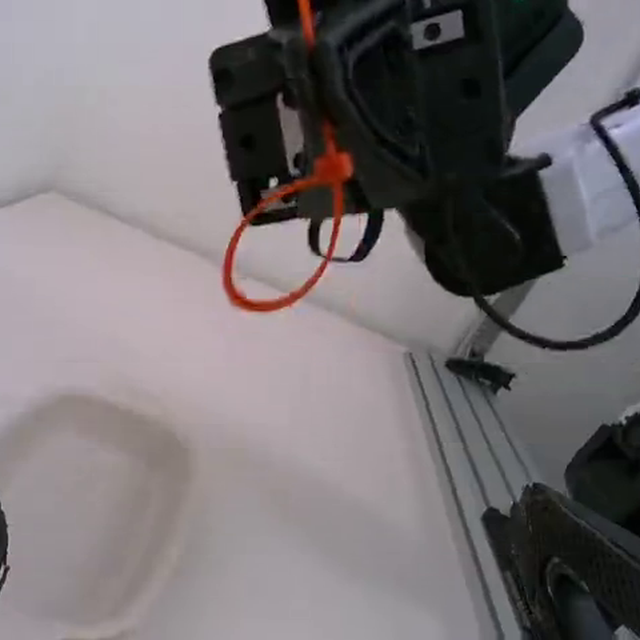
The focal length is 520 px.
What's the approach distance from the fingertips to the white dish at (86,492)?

About 0.218 metres, forward only.

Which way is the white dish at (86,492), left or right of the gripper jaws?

Pretty sure it's left.

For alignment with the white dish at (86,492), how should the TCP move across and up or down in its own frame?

The gripper should go 0.127 metres left and 0.206 metres down.

